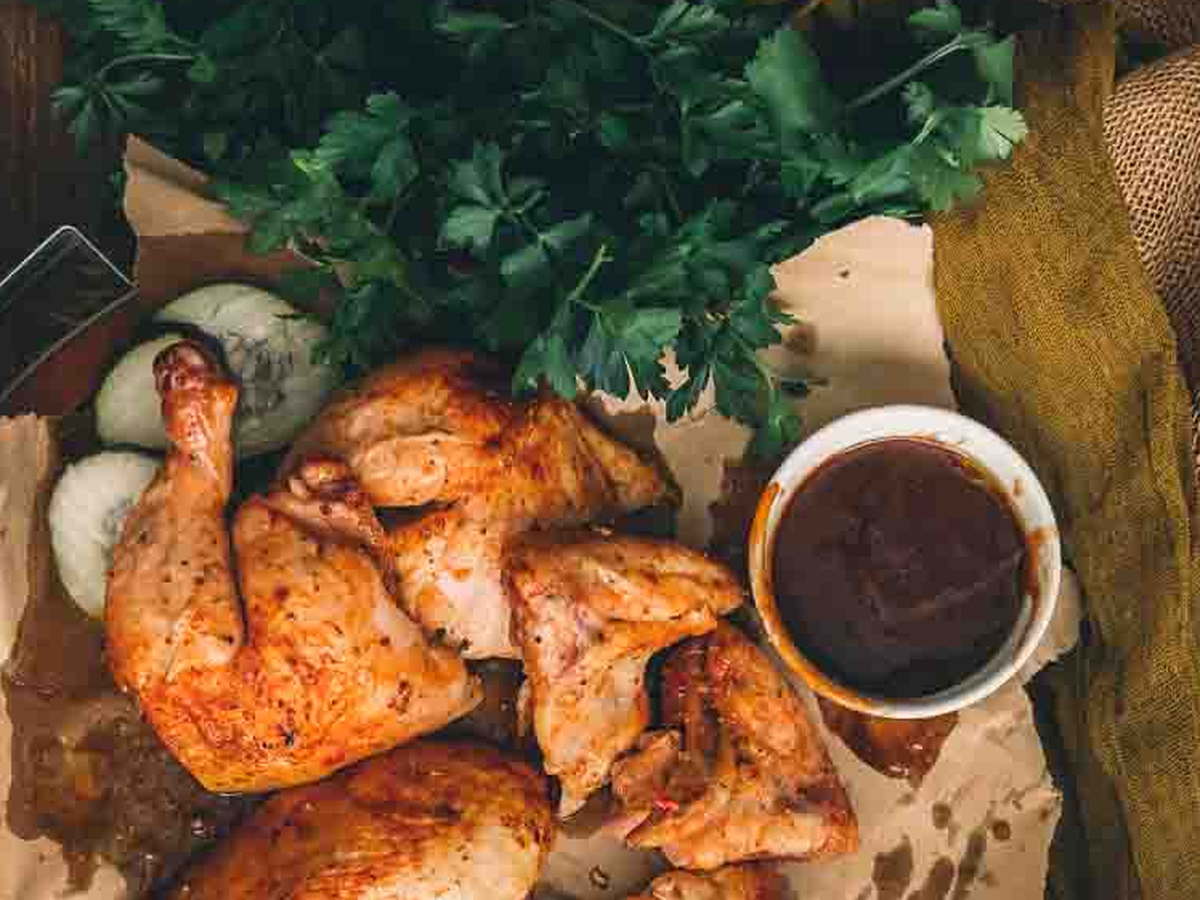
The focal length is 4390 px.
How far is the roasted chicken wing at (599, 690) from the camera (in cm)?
127.6
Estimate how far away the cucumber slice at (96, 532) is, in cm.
127.7
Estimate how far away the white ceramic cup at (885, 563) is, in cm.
128.1
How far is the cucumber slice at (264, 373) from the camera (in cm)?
128.7
